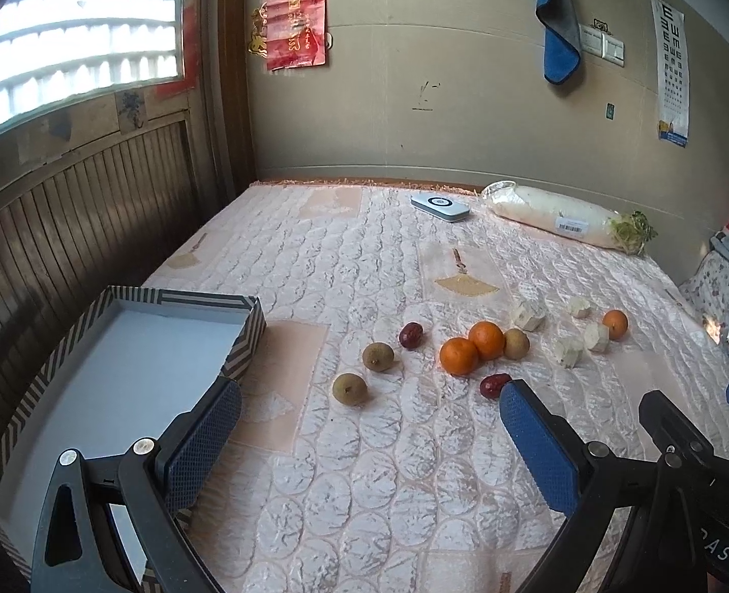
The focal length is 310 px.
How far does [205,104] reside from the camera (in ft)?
1.901

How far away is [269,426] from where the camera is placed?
21.3 cm

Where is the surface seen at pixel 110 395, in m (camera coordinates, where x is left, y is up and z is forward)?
(0.244, -0.094, 0.215)

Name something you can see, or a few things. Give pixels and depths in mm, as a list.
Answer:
- striped box (252, 332): 262 mm

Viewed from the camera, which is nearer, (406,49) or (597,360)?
(597,360)

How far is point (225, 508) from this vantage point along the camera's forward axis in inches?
6.23

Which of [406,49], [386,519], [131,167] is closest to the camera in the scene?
[386,519]

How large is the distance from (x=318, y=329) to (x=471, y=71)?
0.743 meters

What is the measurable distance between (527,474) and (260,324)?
25.8cm

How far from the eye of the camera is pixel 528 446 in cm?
8.1

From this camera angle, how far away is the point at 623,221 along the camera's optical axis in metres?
0.385

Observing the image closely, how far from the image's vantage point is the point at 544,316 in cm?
28.5

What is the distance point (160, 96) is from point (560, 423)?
2.362ft

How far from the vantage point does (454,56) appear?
590mm

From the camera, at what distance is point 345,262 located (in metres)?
0.387

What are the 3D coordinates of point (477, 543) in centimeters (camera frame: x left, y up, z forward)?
(-6.9, -15.3, 14.0)

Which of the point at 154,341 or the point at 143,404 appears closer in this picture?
the point at 143,404

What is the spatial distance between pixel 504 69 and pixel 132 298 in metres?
0.906
